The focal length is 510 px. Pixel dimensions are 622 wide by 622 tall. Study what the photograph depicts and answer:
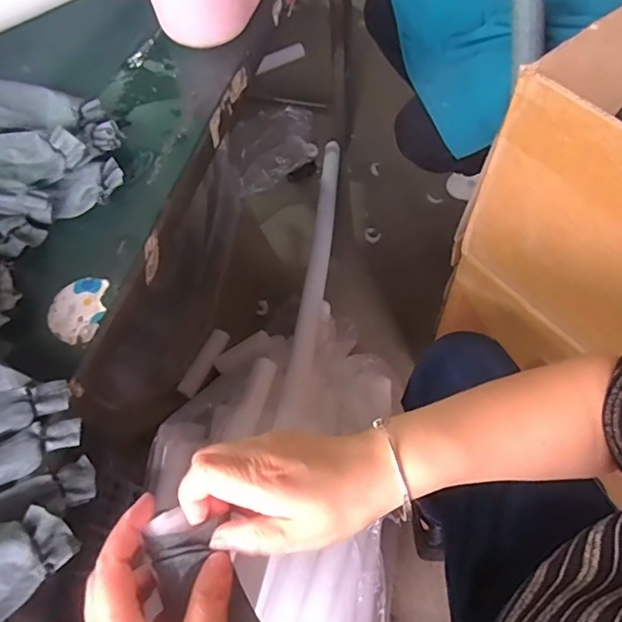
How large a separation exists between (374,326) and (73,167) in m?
0.832

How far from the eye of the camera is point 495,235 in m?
0.672

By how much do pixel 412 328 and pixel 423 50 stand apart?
1.875 ft

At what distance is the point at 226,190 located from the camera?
1.356 metres

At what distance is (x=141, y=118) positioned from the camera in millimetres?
598

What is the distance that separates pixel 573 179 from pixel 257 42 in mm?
456

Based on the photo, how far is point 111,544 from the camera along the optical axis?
29.3 cm

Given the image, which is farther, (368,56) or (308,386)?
(368,56)

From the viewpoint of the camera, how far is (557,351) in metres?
0.720

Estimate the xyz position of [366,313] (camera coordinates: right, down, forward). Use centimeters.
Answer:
(13.5, 0.5, 125.1)

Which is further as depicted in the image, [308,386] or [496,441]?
[308,386]

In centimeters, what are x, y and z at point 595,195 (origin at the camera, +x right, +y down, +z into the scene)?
(28.8, -11.7, 52.0)

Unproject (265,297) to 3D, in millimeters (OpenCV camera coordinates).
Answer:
(-114, -34, 1281)

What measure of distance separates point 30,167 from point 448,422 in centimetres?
48.9

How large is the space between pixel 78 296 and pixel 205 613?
31.0 centimetres

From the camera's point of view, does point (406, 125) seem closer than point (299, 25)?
Yes

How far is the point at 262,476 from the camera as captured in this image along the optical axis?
11.80 inches

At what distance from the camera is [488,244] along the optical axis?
0.690m

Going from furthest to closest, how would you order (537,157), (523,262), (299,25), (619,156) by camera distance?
(299,25)
(523,262)
(537,157)
(619,156)

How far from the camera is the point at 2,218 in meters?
0.499

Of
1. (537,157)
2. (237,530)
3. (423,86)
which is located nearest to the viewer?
(237,530)

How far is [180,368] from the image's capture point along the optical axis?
45.27 inches

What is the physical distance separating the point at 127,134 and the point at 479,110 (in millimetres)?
537
